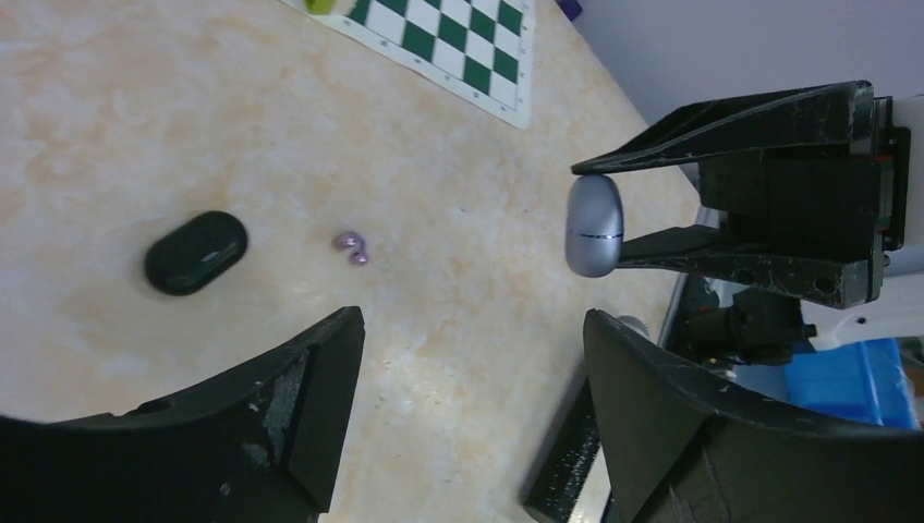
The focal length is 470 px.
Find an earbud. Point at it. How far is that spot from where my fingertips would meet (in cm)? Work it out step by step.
Where the fingertips would meet: at (469, 322), depth ≈ 14.9 cm
Earbud: at (348, 240), depth ≈ 37.2 cm
Ahead = object depth - fingertip depth = 37.2 - 14.9 = 22.3 cm
Right of the fingertips ≈ -9.6 cm
Down from the fingertips ≈ -3.6 cm
Straight-line distance = √(ahead² + right² + down²) = √(22.3² + (-9.6)² + (-3.6)²) = 24.5 cm
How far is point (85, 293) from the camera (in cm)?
27.7
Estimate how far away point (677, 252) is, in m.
0.236
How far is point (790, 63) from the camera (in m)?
0.626
